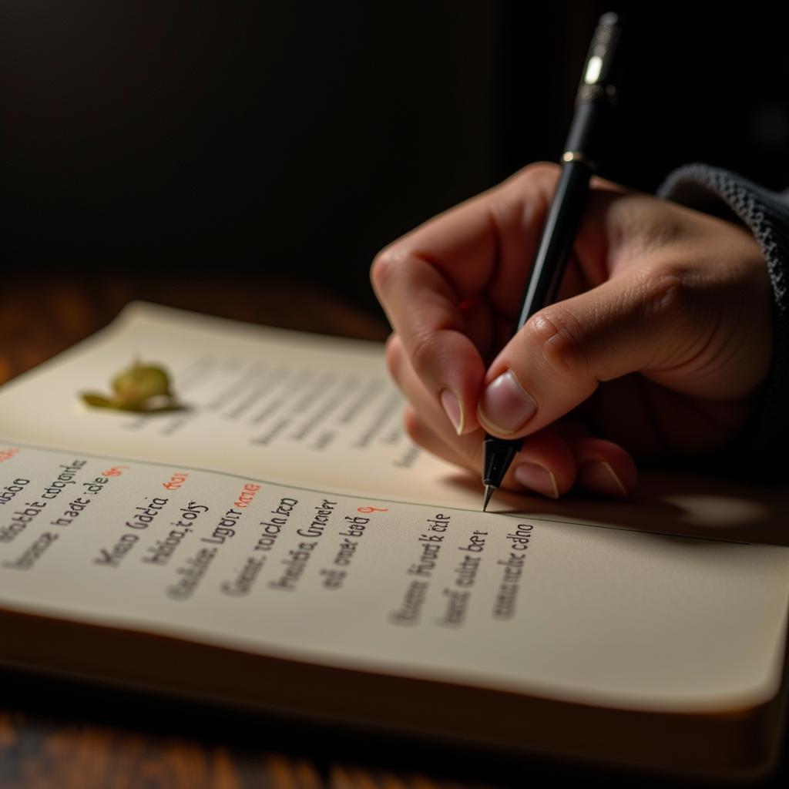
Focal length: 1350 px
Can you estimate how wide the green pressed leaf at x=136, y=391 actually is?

1.4 cm

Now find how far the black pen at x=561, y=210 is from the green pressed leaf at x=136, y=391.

They're about 13.0 cm apart.

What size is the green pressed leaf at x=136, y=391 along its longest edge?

Estimated 2.5 cm.

